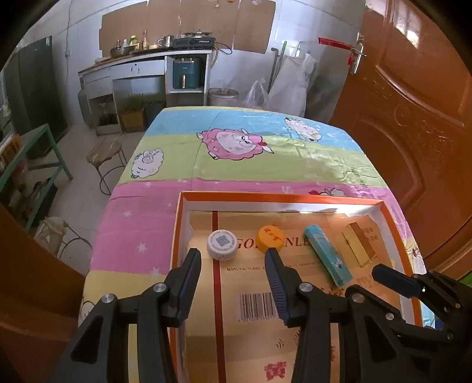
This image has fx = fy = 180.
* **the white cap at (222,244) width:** 1 in
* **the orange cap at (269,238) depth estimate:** 7 in
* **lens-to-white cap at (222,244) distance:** 7 in
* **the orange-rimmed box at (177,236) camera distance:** 6 in
